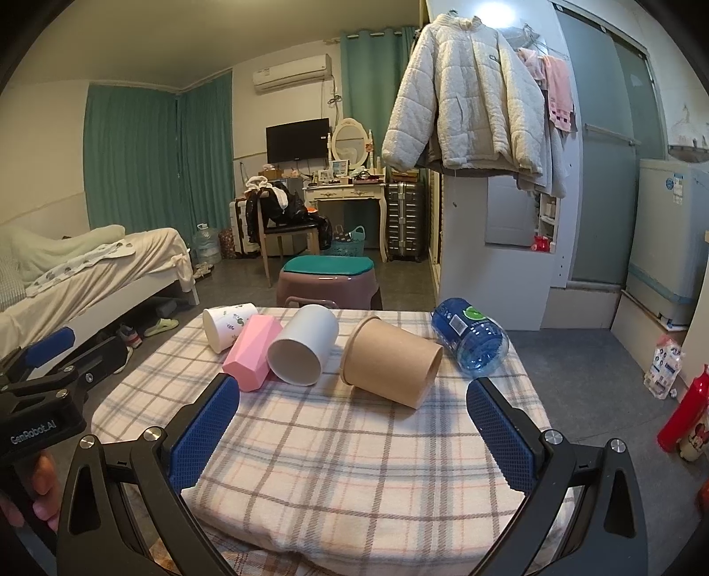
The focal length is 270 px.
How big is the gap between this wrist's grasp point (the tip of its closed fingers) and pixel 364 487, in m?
0.143

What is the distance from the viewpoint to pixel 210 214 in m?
3.194

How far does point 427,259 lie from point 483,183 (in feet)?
4.704

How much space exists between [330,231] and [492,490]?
186.9 cm

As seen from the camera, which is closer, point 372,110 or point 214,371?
point 214,371

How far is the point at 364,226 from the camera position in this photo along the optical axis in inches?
100.89

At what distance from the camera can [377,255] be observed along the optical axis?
2.588 meters

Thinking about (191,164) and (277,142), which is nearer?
(277,142)

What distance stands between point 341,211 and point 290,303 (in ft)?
6.184

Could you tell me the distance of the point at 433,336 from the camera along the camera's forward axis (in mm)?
411

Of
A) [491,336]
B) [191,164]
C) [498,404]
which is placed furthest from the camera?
[191,164]

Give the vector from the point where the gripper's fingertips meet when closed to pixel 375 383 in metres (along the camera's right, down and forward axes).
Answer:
(0.021, 0.052, 0.141)

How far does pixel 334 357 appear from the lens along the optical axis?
0.375 meters

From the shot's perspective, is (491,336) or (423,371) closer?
(423,371)

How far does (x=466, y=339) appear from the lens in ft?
1.007

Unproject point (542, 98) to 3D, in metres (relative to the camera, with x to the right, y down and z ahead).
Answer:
(0.777, -0.824, 0.695)

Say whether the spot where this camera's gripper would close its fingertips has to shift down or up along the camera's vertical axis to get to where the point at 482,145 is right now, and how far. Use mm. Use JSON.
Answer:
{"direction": "up", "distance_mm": 617}

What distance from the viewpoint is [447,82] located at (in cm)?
74.2

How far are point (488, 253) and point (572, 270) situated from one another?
0.559 meters

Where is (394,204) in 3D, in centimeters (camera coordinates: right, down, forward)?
(34.3, -80.8, 225.1)

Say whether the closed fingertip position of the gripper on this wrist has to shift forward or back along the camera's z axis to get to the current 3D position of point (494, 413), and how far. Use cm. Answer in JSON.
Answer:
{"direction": "back", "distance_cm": 4.8}

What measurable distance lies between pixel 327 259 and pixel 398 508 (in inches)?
33.89

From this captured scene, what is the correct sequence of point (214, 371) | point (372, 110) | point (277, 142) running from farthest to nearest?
point (277, 142) → point (372, 110) → point (214, 371)

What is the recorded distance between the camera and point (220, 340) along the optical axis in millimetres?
365

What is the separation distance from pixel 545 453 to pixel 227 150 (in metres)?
3.681

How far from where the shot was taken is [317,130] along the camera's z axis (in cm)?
243.4

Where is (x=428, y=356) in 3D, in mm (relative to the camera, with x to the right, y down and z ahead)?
(72, 57, 255)
